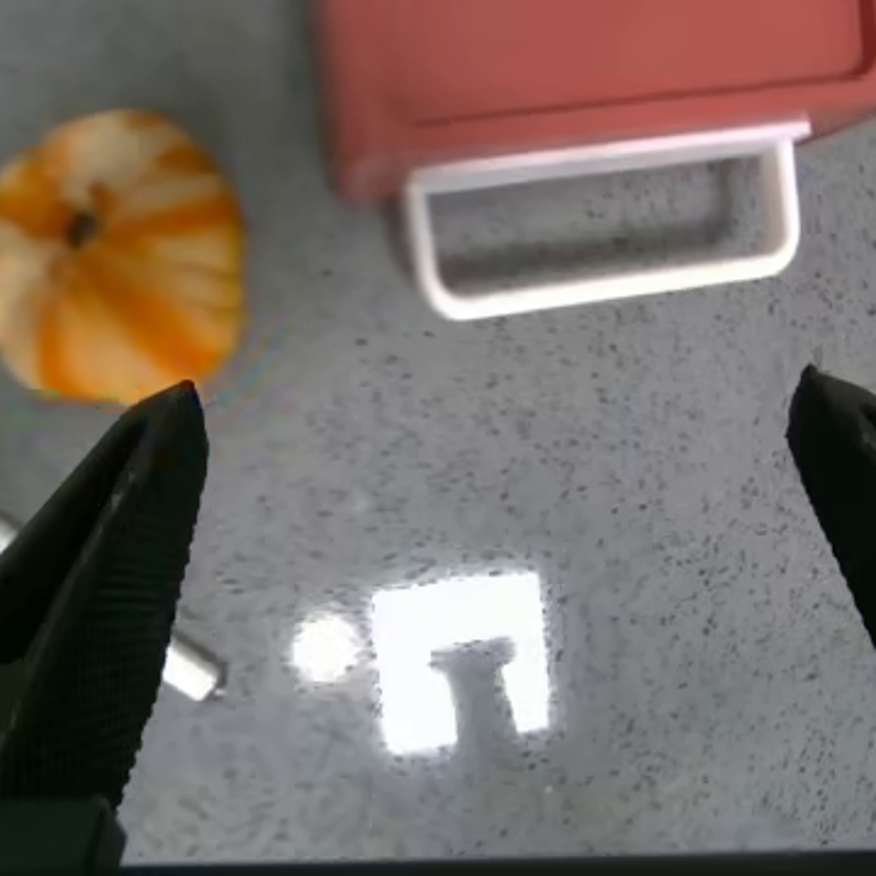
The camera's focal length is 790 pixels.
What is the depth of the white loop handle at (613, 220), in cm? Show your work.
Physical size ~ 14.9 cm
Edges: (409, 248), (797, 196)
Apparent size = sqrt((797 - 409)**2 + (248 - 196)**2) = 391 px
Distance from the camera = focal length * physical size / apparent size = 790 * 14.9 / 391 = 30.1 cm
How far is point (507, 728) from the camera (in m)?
0.349
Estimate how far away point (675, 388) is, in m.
0.346
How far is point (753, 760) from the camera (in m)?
0.368
